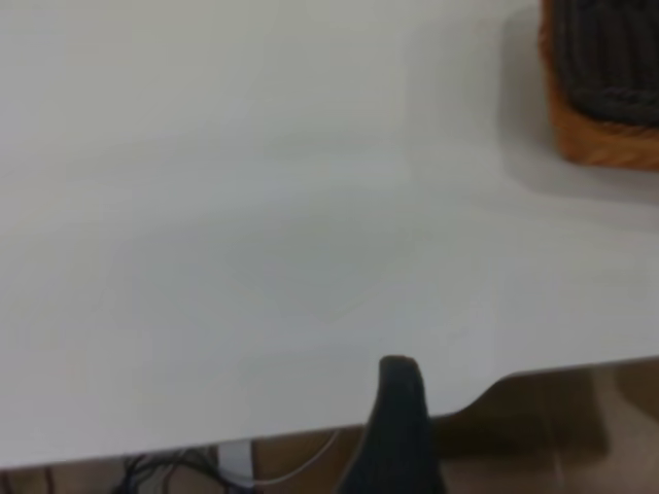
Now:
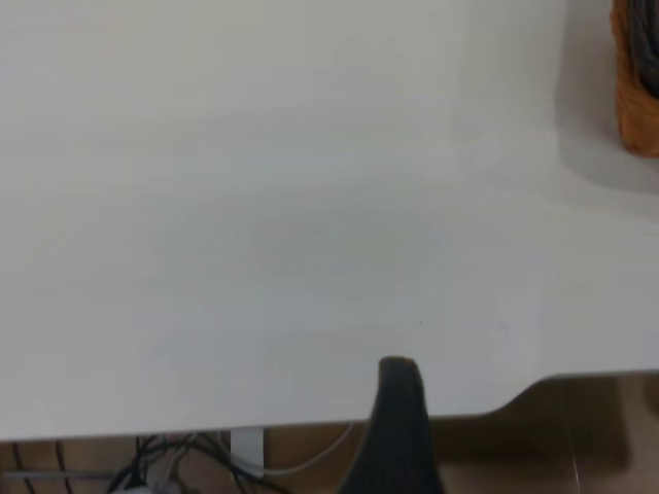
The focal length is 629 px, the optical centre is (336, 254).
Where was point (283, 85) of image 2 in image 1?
[244, 116]
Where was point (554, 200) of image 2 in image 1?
[501, 210]
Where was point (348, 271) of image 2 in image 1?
[314, 288]
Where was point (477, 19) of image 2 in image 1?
[423, 43]
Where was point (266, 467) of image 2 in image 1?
[255, 478]
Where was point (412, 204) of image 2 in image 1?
[370, 222]
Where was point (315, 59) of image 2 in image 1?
[273, 89]
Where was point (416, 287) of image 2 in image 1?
[378, 300]
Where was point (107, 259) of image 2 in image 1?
[84, 291]
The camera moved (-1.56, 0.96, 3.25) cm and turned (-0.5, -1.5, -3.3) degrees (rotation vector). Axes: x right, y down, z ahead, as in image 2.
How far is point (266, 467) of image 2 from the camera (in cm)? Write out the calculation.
In image 1: (255, 478)
Lens distortion: small
With the camera's turn undone = (255, 478) rotated by (0.5, 1.5, 3.3) degrees = (259, 467)
Shift in x = 259 − 266 = -7 px, too small to triangulate
Depth by eye ≈ 125.2 cm
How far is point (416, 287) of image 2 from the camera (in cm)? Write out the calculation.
In image 1: (378, 300)
Lens distortion: small
With the camera's turn undone = (378, 300) rotated by (0.5, 1.5, 3.3) degrees = (392, 297)
Shift in x = 392 − 416 = -24 px
Pixels from centre = 392 − 336 = 56 px
Depth = (focal length × move right − pixels from centre × move ahead) ÷ shift = (629 × (-1.56) − 56 × 3.25) ÷ (-24) = (-981.24 − 182) ÷ (-24) = -1163.24 ÷ (-24) = 48.5 cm
